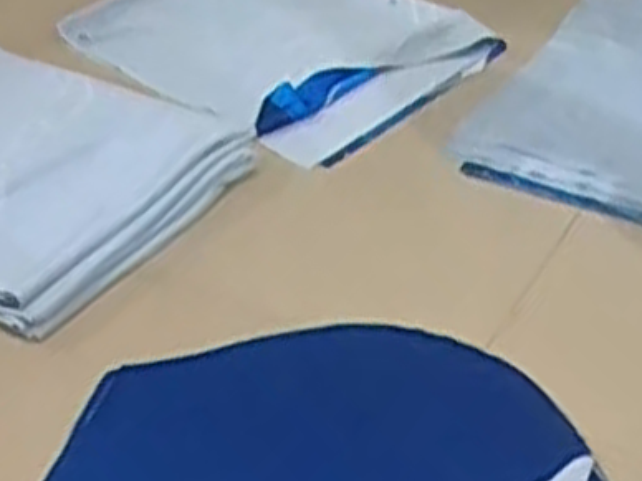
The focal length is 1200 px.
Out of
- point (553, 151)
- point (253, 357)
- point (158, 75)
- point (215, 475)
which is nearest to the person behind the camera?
point (215, 475)

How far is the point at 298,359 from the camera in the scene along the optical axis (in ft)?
3.084

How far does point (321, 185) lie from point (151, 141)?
7.03 inches

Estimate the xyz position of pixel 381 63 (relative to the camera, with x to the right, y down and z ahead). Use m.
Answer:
(0.068, -0.200, 1.352)

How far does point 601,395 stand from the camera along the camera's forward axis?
36.00 inches

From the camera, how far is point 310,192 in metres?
1.145

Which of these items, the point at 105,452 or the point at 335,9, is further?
the point at 335,9

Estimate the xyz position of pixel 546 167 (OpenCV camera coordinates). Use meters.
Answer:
(0.217, -0.070, 1.150)

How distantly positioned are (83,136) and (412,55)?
39.2 cm

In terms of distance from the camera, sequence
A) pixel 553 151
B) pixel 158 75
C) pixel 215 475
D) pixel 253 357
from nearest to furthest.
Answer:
1. pixel 215 475
2. pixel 253 357
3. pixel 553 151
4. pixel 158 75

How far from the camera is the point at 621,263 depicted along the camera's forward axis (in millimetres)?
1028

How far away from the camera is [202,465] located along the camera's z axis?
864mm

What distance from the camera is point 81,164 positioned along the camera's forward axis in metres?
1.149

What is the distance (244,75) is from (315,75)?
0.295ft

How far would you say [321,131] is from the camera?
120.6cm

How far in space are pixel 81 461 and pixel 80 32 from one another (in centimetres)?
66.5

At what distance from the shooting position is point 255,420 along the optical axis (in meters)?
0.892

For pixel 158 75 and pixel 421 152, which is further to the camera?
pixel 158 75

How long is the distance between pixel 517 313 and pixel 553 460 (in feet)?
0.589

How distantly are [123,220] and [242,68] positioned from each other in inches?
13.52

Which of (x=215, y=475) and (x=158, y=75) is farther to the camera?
(x=158, y=75)

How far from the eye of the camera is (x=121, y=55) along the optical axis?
136.8 centimetres

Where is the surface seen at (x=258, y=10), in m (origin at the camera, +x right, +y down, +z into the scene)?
(-0.075, -0.279, 1.445)
